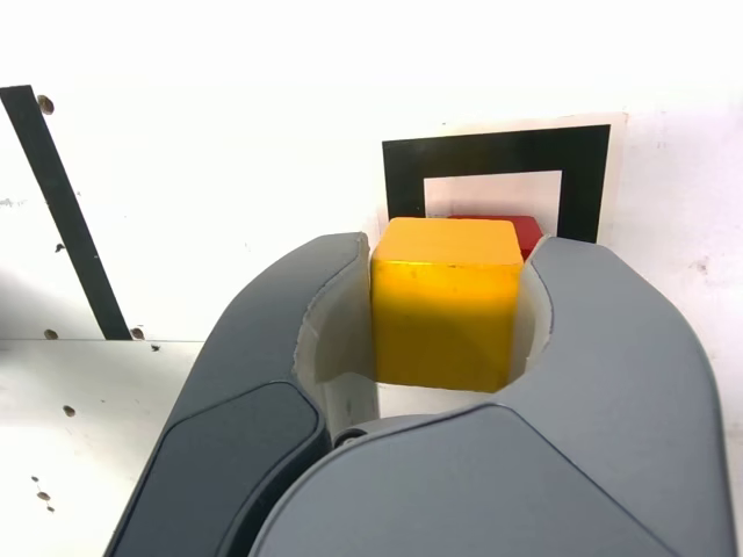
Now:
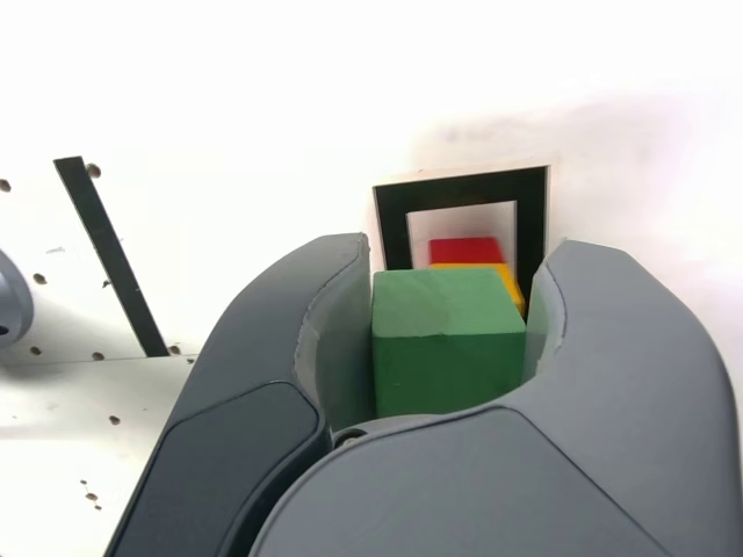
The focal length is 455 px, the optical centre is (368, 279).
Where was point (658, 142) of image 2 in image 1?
out of view
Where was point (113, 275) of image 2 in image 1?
[67, 238]
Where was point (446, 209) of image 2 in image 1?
[473, 176]
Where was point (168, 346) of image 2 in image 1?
[131, 328]
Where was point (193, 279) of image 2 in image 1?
[160, 248]
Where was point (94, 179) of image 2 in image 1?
[46, 116]
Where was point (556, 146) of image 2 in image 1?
[622, 101]
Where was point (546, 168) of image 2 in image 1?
[607, 128]
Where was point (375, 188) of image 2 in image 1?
[386, 144]
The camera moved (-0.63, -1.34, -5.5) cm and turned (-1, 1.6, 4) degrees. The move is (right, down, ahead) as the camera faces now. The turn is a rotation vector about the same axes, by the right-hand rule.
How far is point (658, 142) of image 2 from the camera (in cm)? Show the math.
In image 1: out of view, so can't triangulate
Depth ≈ 23.6 cm
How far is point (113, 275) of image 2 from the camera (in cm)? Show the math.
In image 1: (67, 238)
Lens distortion: small
Corrected for the turn = (67, 238) rotated by (1, -1.6, -4) degrees = (45, 251)
Shift in x = 45 − 113 = -68 px
Pixels from centre = 45 − 368 = -323 px
Depth = (focal length × move right − pixels from centre × move ahead) ÷ shift = (455 × (-0.63) − (-323) × (-5.5)) ÷ (-68) = (-286.65 − 1776.5) ÷ (-68) = -2063.15 ÷ (-68) = 30.3 cm
